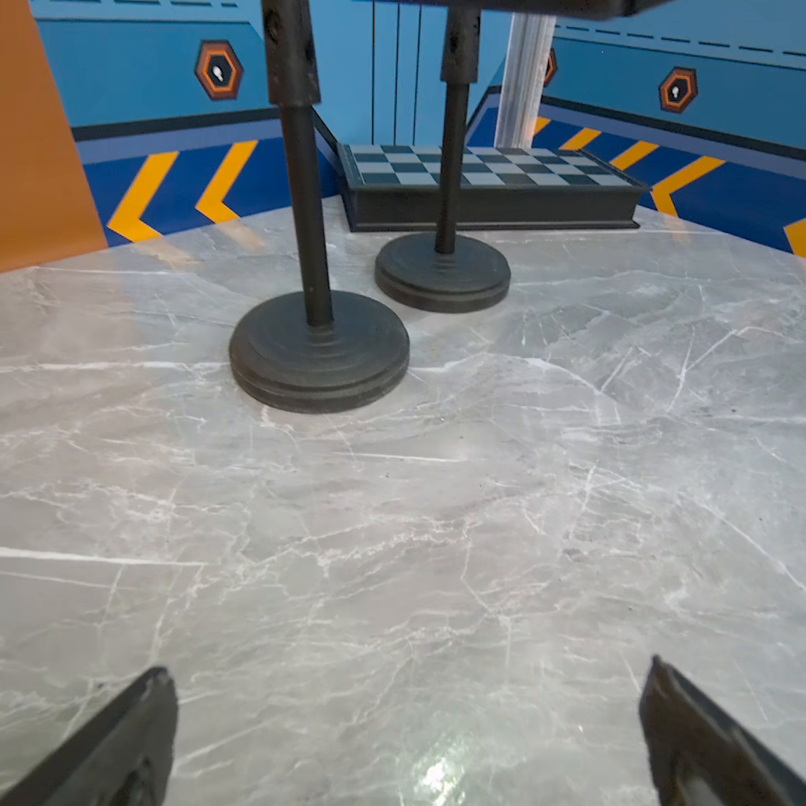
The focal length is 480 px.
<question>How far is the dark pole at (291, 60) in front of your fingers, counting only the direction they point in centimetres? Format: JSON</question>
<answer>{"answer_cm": 19.5}</answer>
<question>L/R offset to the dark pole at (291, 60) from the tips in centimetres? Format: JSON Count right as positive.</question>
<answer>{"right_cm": -5.3}</answer>
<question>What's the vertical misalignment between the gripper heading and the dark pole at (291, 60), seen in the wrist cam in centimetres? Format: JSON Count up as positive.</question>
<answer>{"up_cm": 12.5}</answer>
